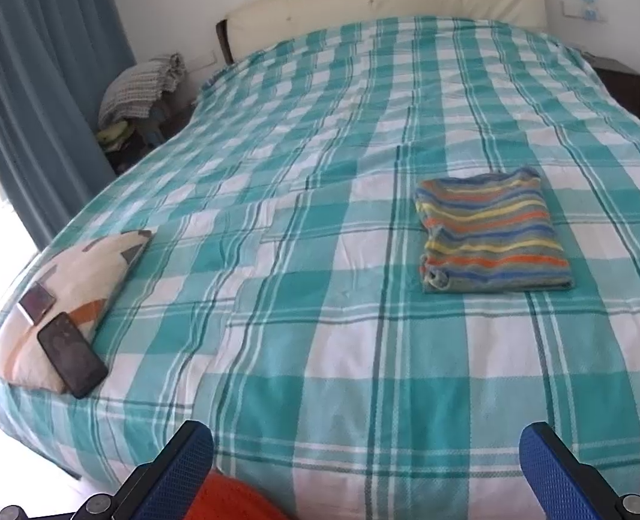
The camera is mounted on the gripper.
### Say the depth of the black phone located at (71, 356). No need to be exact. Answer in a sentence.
The z-distance from the camera to the black phone located at (71, 356) is 49 centimetres.

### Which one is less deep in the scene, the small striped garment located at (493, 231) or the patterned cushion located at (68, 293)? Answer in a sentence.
Between the small striped garment located at (493, 231) and the patterned cushion located at (68, 293), the one closer to the camera is the small striped garment.

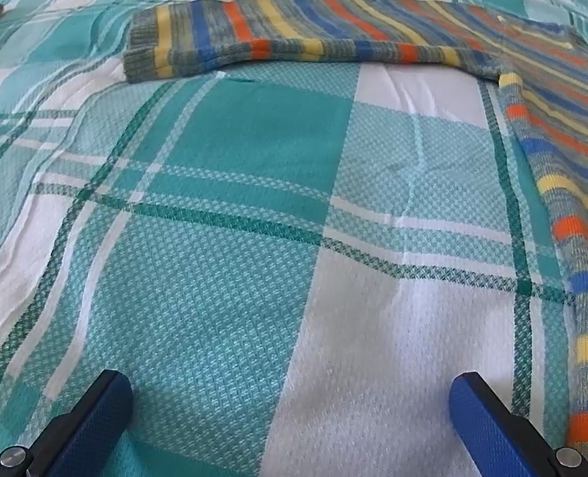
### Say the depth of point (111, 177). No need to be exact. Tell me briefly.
The z-distance from the camera to point (111, 177) is 14 centimetres.

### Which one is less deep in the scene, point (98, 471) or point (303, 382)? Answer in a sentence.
Between point (98, 471) and point (303, 382), the one closer to the camera is point (98, 471).

